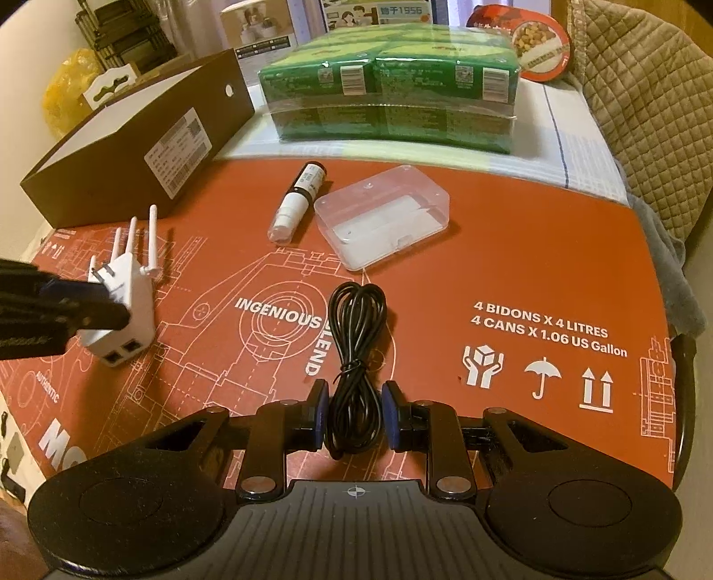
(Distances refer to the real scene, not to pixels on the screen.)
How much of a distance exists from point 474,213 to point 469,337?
0.365 feet

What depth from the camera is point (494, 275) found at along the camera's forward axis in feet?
0.682

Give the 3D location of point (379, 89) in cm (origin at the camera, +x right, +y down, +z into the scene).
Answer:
(2.1, -20.7, 26.8)

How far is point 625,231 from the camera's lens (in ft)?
0.691

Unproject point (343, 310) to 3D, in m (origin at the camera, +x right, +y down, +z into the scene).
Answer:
(-0.007, 0.001, 0.183)

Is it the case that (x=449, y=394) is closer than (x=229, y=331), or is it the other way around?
(x=449, y=394)

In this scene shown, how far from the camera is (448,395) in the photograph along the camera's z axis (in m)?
0.169

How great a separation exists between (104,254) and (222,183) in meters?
0.168

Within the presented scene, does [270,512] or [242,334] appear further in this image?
[242,334]

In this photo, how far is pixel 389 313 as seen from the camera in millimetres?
204

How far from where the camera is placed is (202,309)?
0.759 feet

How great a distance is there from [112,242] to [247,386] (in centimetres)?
29.1

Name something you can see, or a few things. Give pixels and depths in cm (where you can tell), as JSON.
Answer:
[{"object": "small black-and-white bottle", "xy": [296, 200], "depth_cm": 25.5}, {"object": "green shrink-wrapped pack", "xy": [387, 89], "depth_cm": 26.5}, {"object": "coiled black cable", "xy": [356, 338]}, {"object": "long brown cardboard box", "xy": [133, 147], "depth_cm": 24.7}, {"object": "clear plastic case", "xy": [381, 222]}]

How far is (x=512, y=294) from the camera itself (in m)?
0.197

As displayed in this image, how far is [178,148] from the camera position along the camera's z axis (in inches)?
12.20

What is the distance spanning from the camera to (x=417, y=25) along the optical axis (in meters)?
0.340

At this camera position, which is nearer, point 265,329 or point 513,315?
point 513,315

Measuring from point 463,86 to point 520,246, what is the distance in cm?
15.5
